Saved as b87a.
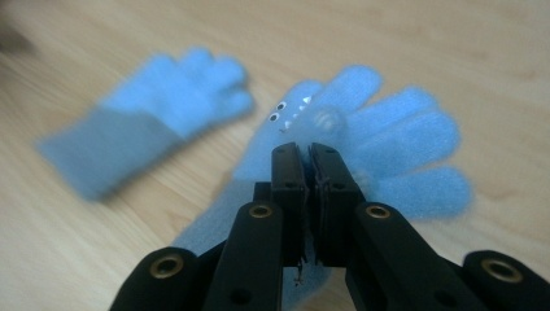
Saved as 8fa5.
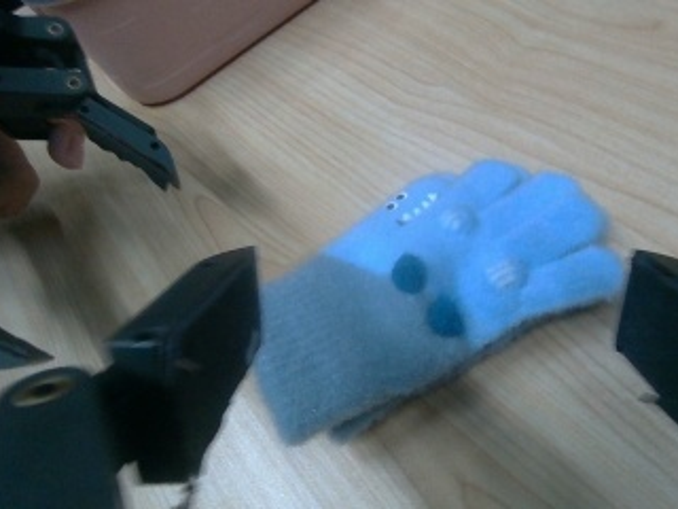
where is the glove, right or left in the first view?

left

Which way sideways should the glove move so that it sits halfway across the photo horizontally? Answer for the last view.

left

